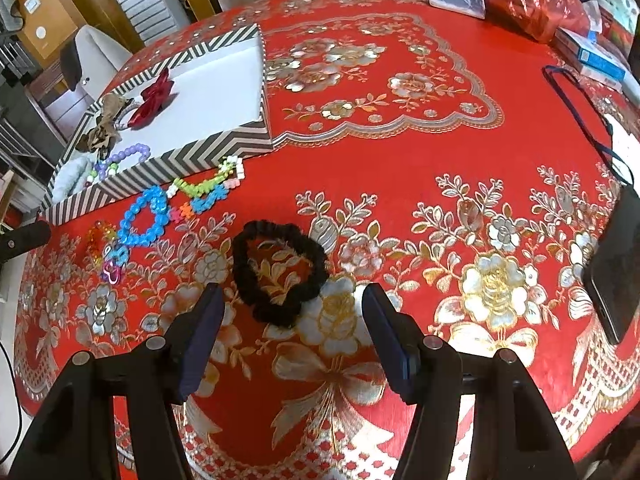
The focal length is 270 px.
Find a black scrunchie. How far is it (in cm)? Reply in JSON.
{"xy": [282, 315], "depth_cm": 15.4}
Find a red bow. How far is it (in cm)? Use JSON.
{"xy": [157, 93], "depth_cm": 30.1}
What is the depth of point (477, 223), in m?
0.153
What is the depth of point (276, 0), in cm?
45.7
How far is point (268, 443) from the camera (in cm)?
12.3
